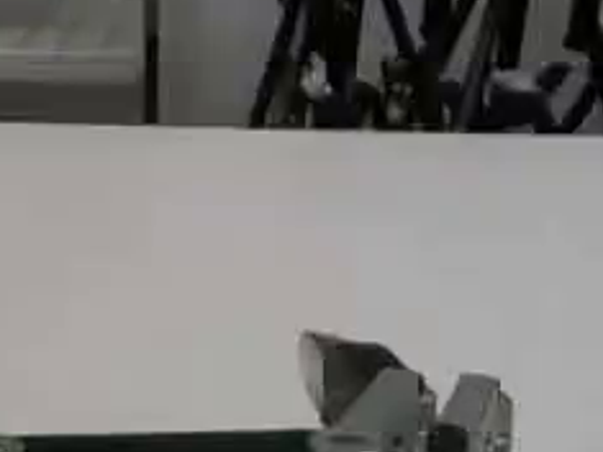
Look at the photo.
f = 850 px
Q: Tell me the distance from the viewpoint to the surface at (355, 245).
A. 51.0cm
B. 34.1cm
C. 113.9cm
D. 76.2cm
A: A.
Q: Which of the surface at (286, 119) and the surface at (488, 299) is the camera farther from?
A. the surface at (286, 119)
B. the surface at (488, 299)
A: A.
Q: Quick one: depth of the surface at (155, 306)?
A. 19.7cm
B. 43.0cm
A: B.
